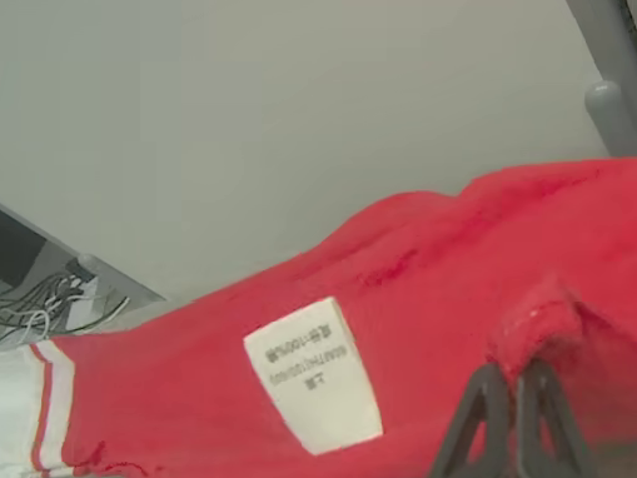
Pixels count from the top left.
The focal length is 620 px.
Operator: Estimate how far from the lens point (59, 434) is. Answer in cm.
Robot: 31.0 cm.
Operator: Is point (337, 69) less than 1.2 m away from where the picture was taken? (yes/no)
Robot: Yes.
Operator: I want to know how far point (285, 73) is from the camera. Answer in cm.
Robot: 73.9 cm.
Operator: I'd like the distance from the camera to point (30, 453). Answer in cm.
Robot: 30.7 cm.
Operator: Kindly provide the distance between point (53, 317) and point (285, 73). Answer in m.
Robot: 1.431 m.
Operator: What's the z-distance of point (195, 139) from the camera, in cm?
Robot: 89.5 cm.
